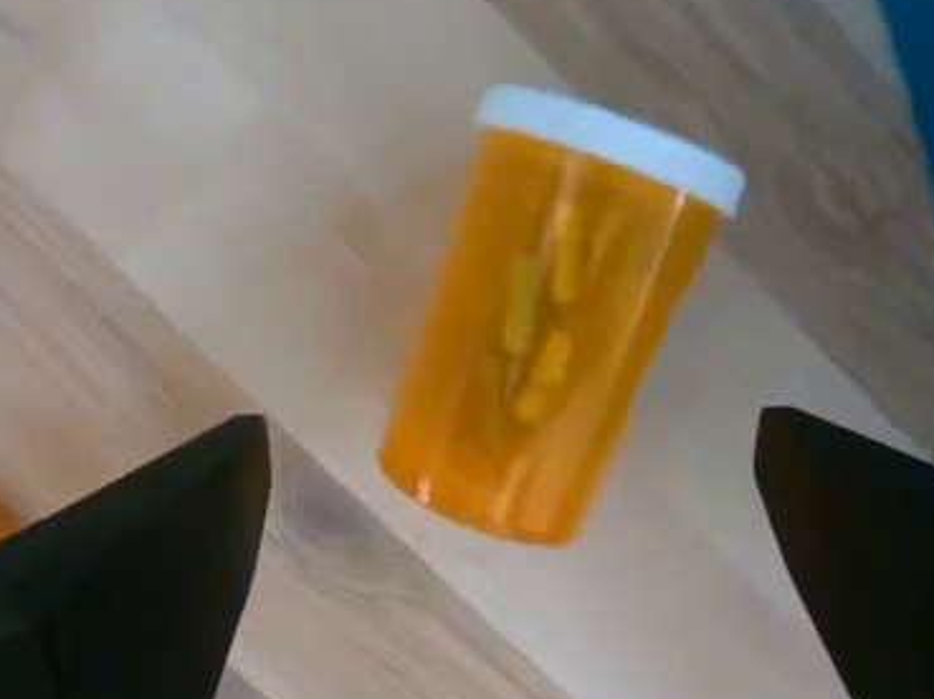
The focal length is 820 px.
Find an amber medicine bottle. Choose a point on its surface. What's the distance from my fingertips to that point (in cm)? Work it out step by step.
Where the fingertips would meet: at (509, 447), depth ≈ 11.0 cm
Amber medicine bottle: at (558, 315), depth ≈ 12.7 cm
Ahead = object depth - fingertip depth = 12.7 - 11.0 = 1.7 cm
Right of the fingertips ≈ 0.9 cm
Down from the fingertips ≈ -1.7 cm
Total distance = sqrt(ahead^2 + right^2 + down^2) = sqrt(1.7^2 + 0.9^2 + (-1.7)^2) = 2.6 cm
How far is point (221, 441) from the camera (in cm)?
9.6
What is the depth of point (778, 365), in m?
0.167
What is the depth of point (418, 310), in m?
0.163
